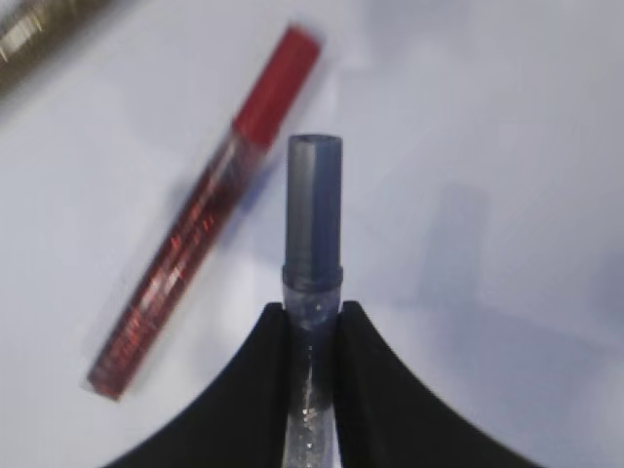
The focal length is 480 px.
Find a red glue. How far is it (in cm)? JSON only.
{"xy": [195, 259], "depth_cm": 16.5}
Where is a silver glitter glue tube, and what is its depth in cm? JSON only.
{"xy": [314, 210], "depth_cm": 9.7}
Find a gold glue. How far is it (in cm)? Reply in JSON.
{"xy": [34, 27], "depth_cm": 16.0}
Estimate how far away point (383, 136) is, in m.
0.162
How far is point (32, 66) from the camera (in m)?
0.163
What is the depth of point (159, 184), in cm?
16.9
